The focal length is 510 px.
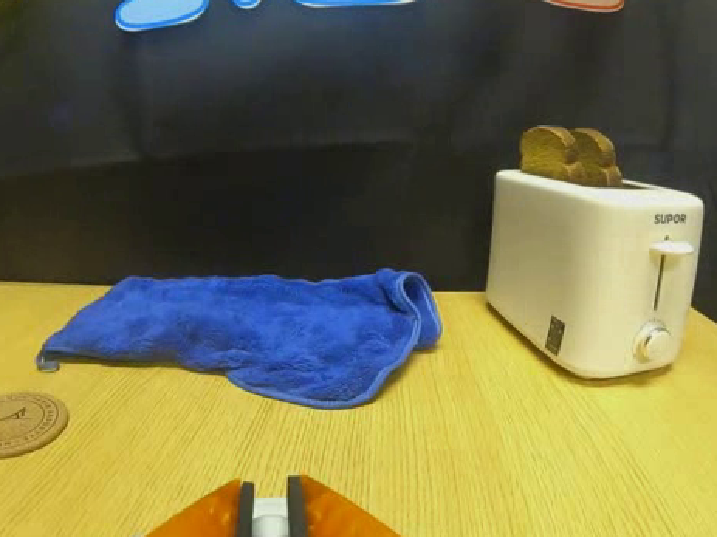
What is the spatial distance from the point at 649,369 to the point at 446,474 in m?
0.220

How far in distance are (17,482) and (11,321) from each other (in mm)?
335

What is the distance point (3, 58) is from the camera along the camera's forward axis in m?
0.502

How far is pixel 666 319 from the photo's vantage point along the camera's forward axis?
34.7 cm

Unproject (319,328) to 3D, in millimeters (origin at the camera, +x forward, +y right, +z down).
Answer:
(437, -33, 61)

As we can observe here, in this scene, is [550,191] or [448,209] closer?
[550,191]

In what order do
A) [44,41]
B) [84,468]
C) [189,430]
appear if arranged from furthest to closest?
[44,41], [189,430], [84,468]

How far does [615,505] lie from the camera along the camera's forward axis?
0.222m

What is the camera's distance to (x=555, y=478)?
10.03 inches

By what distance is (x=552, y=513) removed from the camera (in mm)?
226

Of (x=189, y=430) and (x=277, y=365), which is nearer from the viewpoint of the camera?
(x=189, y=430)

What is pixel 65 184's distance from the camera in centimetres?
56.6

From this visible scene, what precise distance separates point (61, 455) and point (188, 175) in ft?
1.382

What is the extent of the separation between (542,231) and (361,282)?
185 millimetres

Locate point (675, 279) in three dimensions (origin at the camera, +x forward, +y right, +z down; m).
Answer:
(0.337, 0.257, 0.008)

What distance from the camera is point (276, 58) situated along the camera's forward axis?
1.750ft

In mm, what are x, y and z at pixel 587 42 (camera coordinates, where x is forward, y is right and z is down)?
(537, 317, -327)

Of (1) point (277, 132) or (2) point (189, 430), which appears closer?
(2) point (189, 430)

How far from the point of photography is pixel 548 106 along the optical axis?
563mm

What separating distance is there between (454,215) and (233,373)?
13.91 inches

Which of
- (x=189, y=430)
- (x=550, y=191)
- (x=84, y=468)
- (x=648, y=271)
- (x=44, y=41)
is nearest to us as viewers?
(x=84, y=468)

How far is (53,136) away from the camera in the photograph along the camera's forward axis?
1.786ft

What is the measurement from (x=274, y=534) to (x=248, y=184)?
52.6cm
